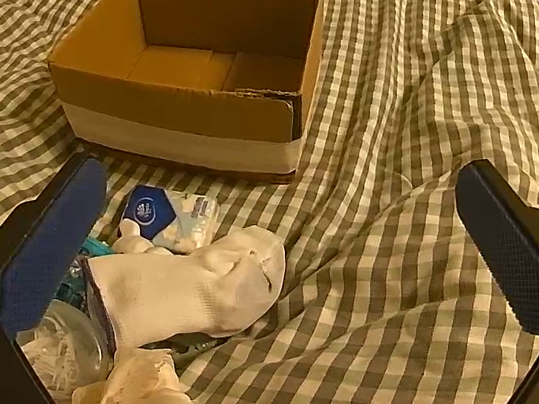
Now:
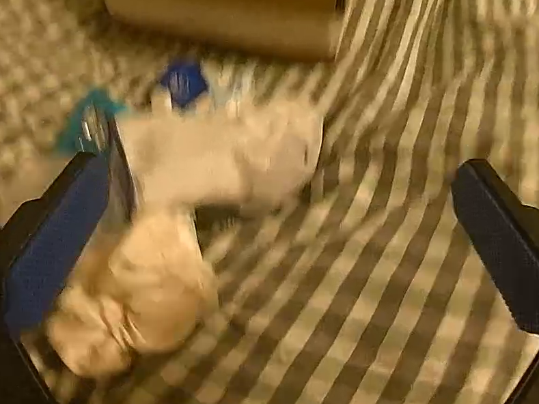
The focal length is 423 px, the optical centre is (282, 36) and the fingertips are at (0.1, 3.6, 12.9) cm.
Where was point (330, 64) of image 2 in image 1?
[292, 181]
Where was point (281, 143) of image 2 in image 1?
[245, 276]
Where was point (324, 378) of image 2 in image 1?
out of view
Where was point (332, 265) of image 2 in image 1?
[299, 386]
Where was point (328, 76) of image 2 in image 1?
[290, 193]
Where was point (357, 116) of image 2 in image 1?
[318, 236]
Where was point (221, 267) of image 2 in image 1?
[199, 390]
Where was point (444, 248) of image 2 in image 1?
[401, 367]
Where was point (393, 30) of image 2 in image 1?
[352, 137]
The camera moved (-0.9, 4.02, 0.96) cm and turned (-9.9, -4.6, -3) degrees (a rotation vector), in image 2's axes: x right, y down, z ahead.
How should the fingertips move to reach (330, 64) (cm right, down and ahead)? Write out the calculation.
Same point in image 1: (292, 181)
Lens distortion: too large to triangulate
Depth by eye ≈ 36.3 cm
Right of the camera = (x − centre x) × depth / focal length = (330 − 282) × 36.3 / 423 = 4.1 cm
Down from the camera = (y − centre y) × depth / focal length = (64 − 36) × 36.3 / 423 = 2.4 cm
Offset = (right, down, depth) − fingertips = (4.1, 2.4, 36.3) − (0.1, 3.6, 12.9) = (4.0, -1.2, 23.4) cm
Would closing now pinch that exact spot? no
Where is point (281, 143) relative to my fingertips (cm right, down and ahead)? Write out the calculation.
Same point in image 1: (245, 276)
Lens distortion: too large to triangulate
Depth by eye ≈ 21.9 cm
Right of the camera ≈ 0.0 cm
Down from the camera ≈ 5.7 cm
Offset = (right, down, depth) − fingertips = (0.0, 5.7, 21.9) − (0.1, 3.6, 12.9) = (-0.1, 2.1, 9.0) cm
Would closing now pinch that exact spot? no
